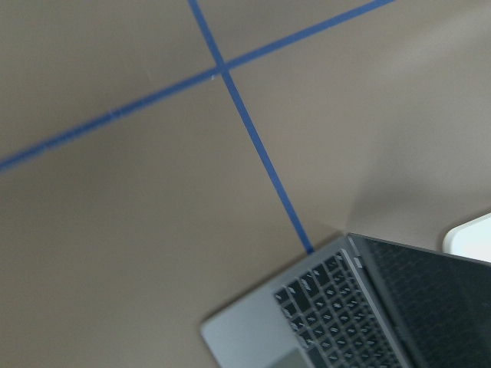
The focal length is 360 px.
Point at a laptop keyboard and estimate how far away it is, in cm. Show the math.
Position in the image: (326, 310)
Endpoints: (301, 345), (371, 308)
Apparent span = sqrt((371 - 301)^2 + (345 - 308)^2) = 79 px
Real span ≈ 9.7 cm
Depth = focal length * real span / apparent span = 360 * 9.7 / 79 = 44.2 cm
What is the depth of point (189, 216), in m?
0.409
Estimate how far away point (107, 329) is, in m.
0.388
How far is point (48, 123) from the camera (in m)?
0.383
